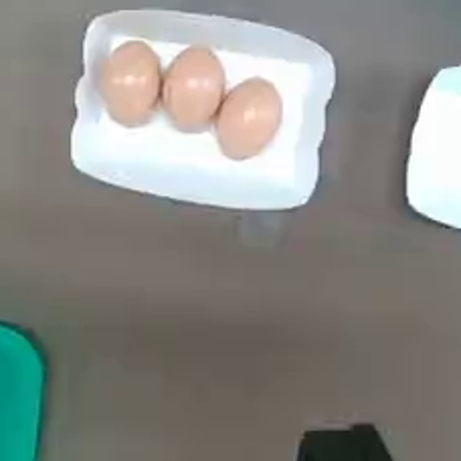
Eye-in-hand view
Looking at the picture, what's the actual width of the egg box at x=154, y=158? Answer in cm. 17.7
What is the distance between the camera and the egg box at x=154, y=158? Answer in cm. 56.0
